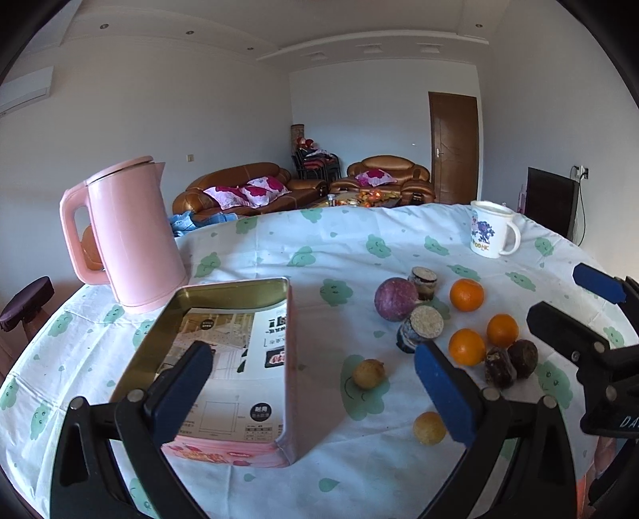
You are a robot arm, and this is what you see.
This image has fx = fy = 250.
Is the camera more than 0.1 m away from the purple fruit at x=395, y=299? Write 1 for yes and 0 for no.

1

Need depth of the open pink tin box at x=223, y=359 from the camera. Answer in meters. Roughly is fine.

0.2 m

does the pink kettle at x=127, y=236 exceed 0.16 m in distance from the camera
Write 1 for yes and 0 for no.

1

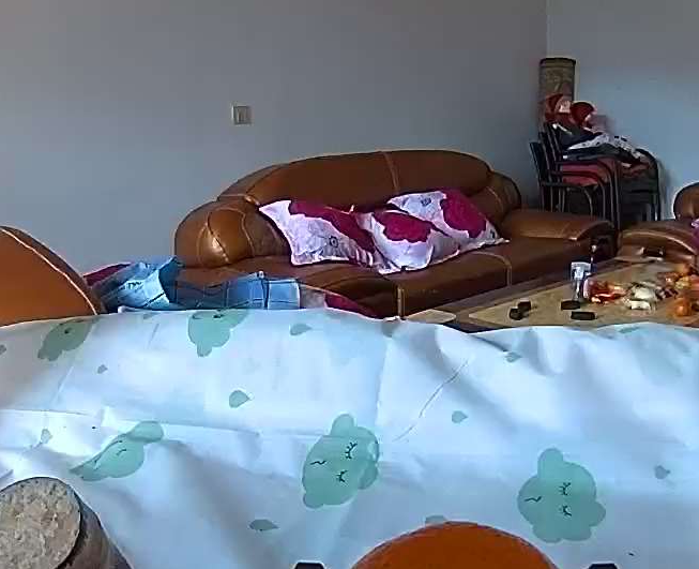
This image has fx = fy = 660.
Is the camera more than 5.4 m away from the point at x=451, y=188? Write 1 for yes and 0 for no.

0

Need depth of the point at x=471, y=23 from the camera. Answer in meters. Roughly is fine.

4.0 m

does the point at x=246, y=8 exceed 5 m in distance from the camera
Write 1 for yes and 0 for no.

0

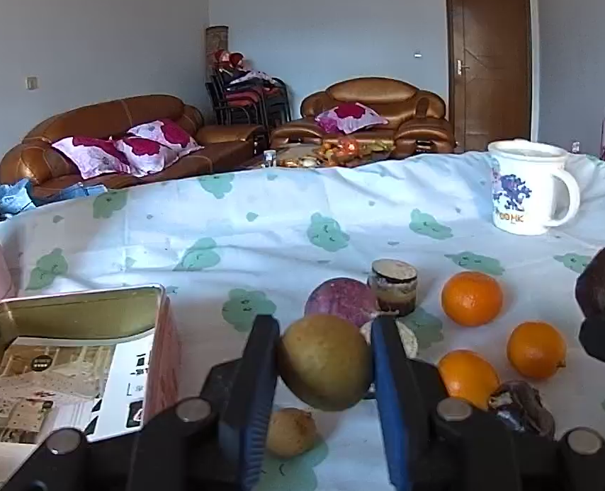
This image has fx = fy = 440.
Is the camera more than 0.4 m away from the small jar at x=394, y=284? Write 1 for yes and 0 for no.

0

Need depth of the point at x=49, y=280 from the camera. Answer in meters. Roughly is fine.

0.4 m

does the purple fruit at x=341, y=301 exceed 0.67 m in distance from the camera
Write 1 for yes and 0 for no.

0

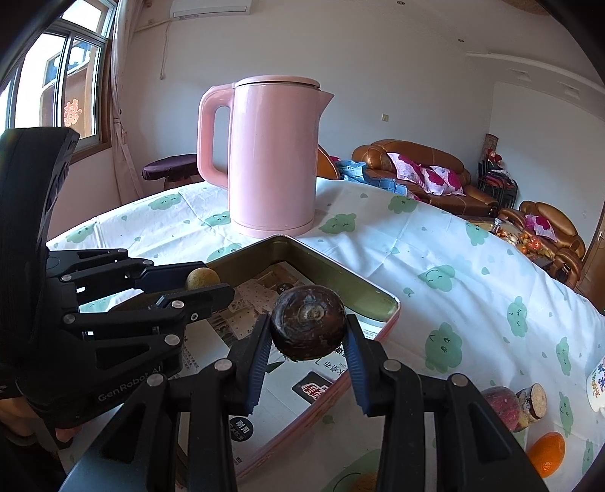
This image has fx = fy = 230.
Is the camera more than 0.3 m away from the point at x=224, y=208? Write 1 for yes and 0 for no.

1

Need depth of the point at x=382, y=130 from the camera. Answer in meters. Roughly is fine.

2.4 m

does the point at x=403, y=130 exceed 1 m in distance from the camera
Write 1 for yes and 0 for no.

1

